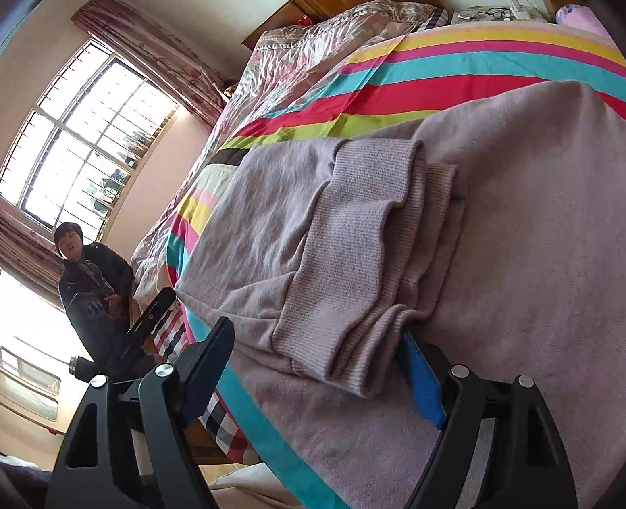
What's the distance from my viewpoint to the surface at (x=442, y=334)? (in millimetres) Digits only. 102
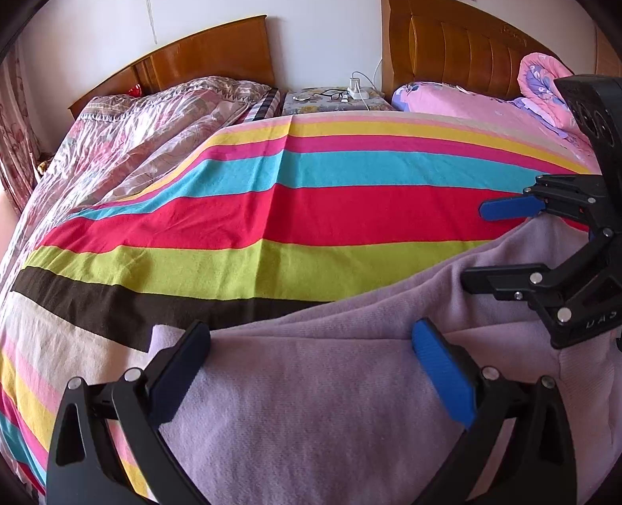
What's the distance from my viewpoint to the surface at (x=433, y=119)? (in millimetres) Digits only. 303
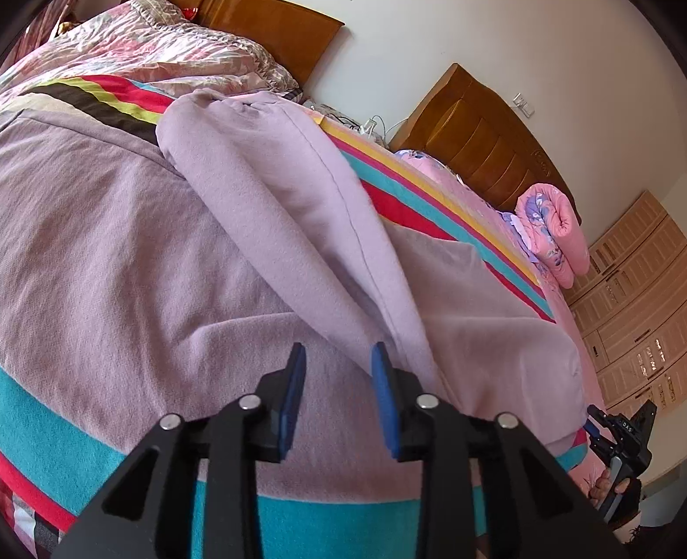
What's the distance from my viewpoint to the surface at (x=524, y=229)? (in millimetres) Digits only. 1389
